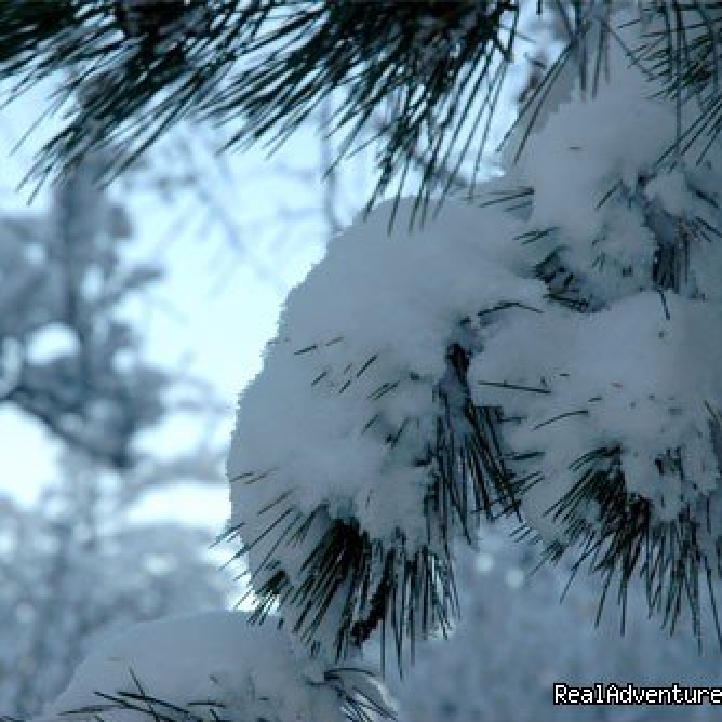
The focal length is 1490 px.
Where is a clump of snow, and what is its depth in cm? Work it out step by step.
Position in the image: (370, 413)
Edges: (301, 634), (448, 206)
Apparent size = √((448 − 301)² + (634 − 206)²) = 453 px
Physical size ≈ 25.0 cm
Distance = focal length × physical size ÷ apparent size = 1490 × 25.0 ÷ 453 = 82.2 cm
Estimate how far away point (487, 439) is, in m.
0.844
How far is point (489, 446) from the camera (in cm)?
84.5
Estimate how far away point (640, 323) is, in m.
0.795
